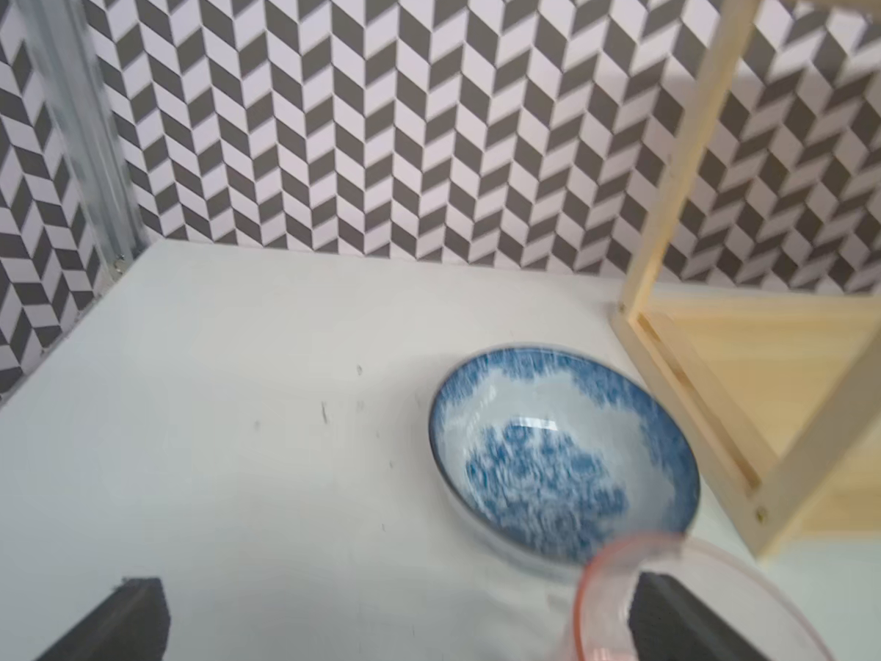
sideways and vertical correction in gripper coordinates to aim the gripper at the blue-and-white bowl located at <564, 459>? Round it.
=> Right by 10 centimetres and down by 10 centimetres.
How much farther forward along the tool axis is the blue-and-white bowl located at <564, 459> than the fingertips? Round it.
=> Roughly 14 centimetres.
